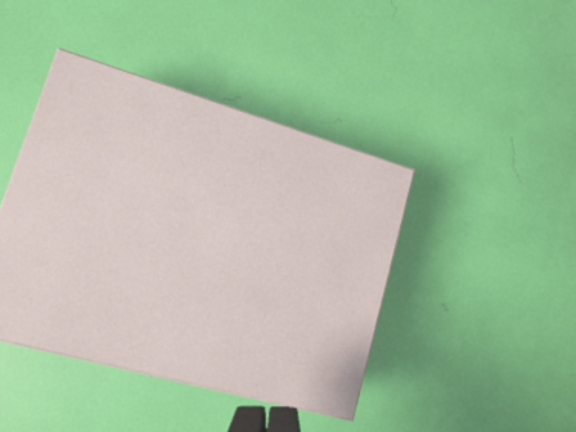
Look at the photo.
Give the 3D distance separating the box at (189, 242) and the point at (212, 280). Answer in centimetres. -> 1.3 centimeters
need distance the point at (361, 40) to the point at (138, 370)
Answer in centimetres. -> 14.8 centimeters
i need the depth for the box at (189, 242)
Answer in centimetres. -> 16.2 centimeters
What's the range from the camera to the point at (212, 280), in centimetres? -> 16.2 centimeters
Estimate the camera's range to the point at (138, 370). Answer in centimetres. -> 15.6 centimeters
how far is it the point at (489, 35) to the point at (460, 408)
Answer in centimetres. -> 15.3 centimeters
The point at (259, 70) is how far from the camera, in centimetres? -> 21.7 centimeters
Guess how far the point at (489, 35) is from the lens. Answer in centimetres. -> 23.8 centimeters
